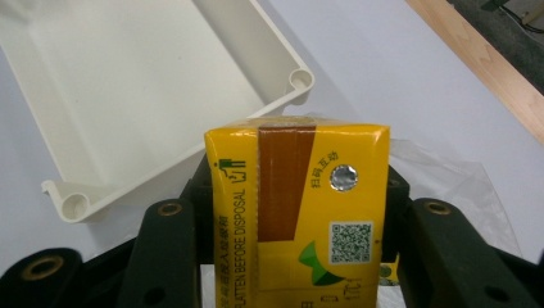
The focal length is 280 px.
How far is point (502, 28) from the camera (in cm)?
115.4
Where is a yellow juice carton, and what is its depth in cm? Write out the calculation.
Position in the image: (299, 166)
Opposite edges: (214, 212), (384, 212)
Size in pixels = 384 - 214 = 170 px
Physical size ≈ 4.4 cm
Distance = focal length × physical size / size in pixels = 280 × 4.4 / 170 = 7.2 cm
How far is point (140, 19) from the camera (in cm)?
30.6
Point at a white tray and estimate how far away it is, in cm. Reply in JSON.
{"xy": [140, 72], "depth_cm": 28.7}
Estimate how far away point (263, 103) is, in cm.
28.0
